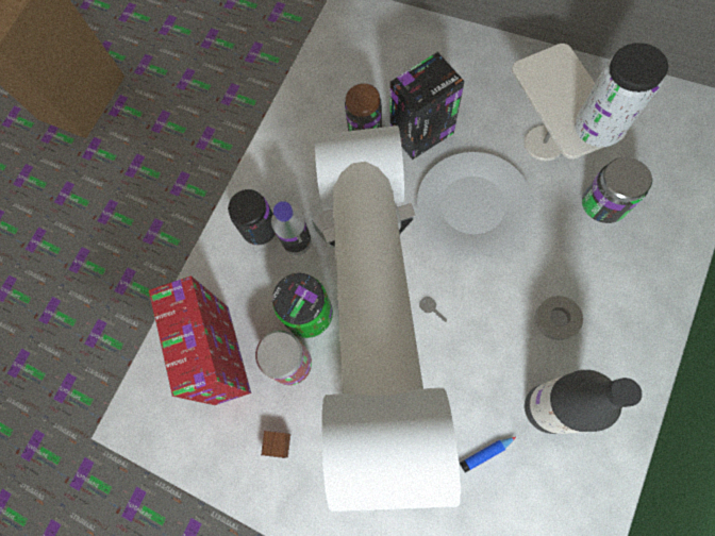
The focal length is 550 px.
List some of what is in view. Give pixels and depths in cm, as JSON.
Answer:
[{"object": "jar", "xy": [620, 94], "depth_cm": 74.5}, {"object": "can", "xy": [283, 357], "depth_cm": 82.9}, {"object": "bottle", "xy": [291, 229], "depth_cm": 89.1}]

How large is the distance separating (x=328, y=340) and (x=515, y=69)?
1.775 feet

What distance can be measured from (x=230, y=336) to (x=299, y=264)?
0.595ft

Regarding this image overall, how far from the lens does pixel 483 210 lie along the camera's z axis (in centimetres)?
99.6

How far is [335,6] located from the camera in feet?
3.790

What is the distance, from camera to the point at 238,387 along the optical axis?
2.778 feet

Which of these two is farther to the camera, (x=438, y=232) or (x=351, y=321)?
(x=438, y=232)

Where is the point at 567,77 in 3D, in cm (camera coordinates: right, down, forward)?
(33.2, -30.3, 90.8)

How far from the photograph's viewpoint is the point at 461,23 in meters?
1.122

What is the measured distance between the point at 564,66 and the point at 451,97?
18.2 cm

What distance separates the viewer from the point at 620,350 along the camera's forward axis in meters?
0.916

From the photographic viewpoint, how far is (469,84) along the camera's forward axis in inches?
42.48

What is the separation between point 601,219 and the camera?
0.965m

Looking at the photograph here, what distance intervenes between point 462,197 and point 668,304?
1.217 ft

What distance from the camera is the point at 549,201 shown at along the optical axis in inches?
39.29

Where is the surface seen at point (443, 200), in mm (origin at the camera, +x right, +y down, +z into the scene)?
(152, -121, 1006)

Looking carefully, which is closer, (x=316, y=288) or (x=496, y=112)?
(x=316, y=288)

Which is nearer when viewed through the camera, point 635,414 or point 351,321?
point 351,321
